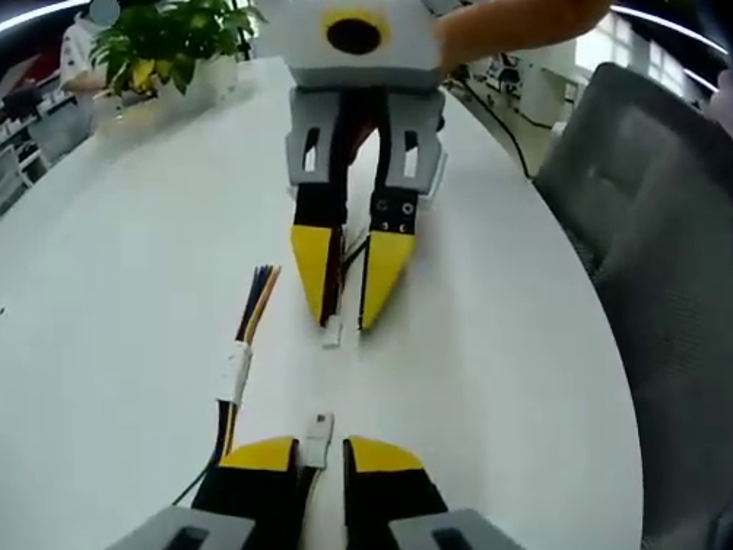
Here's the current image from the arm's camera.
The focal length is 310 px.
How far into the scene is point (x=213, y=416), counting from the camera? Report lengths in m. around 0.128 m
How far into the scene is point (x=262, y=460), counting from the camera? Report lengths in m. around 0.083 m
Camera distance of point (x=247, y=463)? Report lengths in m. around 0.080 m
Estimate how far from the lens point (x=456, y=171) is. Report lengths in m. around 0.294 m
